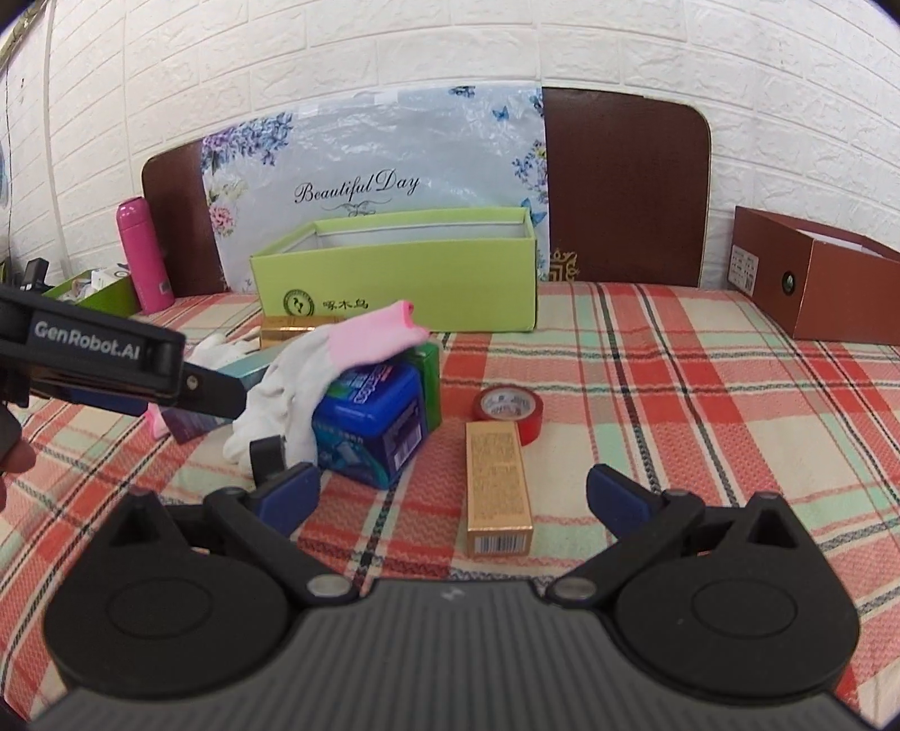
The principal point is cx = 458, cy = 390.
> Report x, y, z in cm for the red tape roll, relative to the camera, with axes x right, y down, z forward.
(3.6, 3.1, 26.3)
